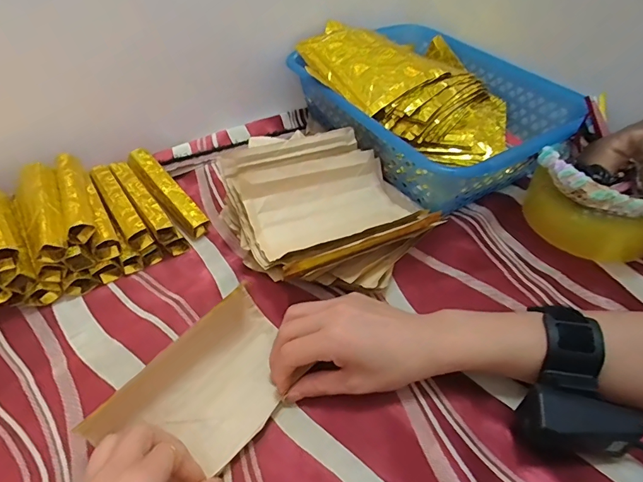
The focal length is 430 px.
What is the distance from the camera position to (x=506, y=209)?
460 millimetres

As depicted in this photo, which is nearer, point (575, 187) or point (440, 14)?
point (575, 187)

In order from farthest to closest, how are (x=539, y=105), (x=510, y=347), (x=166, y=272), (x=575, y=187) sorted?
(x=539, y=105)
(x=166, y=272)
(x=575, y=187)
(x=510, y=347)

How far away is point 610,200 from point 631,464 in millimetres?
204

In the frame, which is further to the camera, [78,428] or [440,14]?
[440,14]

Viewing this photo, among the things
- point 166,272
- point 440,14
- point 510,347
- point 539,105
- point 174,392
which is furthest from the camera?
point 440,14

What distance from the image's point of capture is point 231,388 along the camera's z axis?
33.4 centimetres

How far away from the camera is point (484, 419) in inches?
12.08

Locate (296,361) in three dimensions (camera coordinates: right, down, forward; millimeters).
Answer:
(-18, 85, 304)

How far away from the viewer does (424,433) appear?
0.298 meters

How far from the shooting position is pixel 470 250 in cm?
42.5

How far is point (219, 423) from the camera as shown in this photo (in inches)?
12.47

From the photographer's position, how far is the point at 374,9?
68.7cm

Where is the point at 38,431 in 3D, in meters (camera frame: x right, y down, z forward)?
(-0.209, 0.141, 0.316)

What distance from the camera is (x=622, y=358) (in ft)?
0.943

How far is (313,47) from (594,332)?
455mm

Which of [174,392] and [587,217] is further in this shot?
[587,217]

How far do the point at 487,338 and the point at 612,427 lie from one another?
0.287 ft

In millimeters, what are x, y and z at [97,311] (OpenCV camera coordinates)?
(-204, 64, 390)

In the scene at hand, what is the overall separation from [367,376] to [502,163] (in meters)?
0.237

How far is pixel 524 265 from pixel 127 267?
0.386 meters

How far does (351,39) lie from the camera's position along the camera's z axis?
554mm

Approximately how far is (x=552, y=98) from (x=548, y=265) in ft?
0.712
